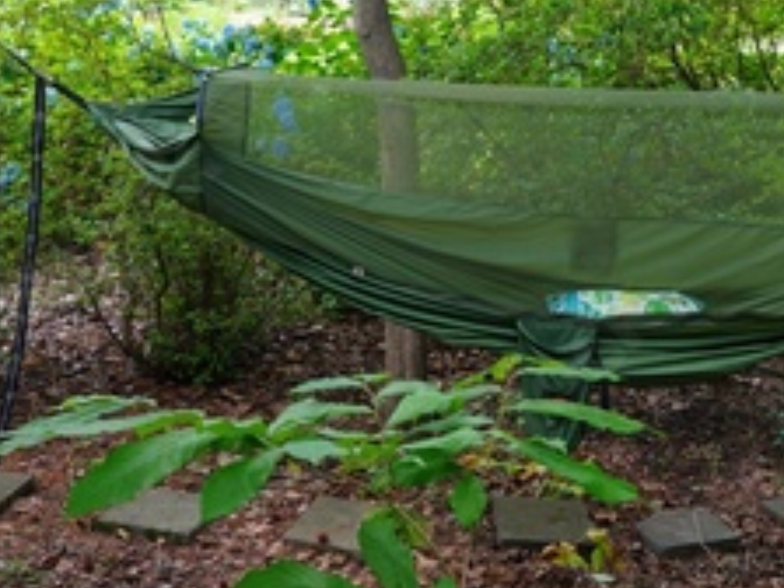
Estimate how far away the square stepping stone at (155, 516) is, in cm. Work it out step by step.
Opposite edges: (96, 515), (198, 530)
Real size ≈ 23.0 cm
Size in the image = √((198 − 96)² + (530 − 515)²) = 103 px
Focal length ≈ 1250 px
Distance from the camera = focal length × real size ÷ size in the image = 1250 × 23.0 ÷ 103 = 279.1 cm
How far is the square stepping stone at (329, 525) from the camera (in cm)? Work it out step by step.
Opposite edges: (284, 535), (358, 546)
Real size ≈ 16.7 cm
Size in the image = √((358 − 284)² + (546 − 535)²) = 75 px
Distance from the camera = focal length × real size ÷ size in the image = 1250 × 16.7 ÷ 75 = 278.3 cm
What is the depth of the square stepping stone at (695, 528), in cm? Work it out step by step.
Opposite edges: (642, 541), (733, 528)
Real size ≈ 20.8 cm
Size in the image = √((733 − 642)² + (541 − 528)²) = 92 px
Distance from the camera = focal length × real size ÷ size in the image = 1250 × 20.8 ÷ 92 = 282.6 cm
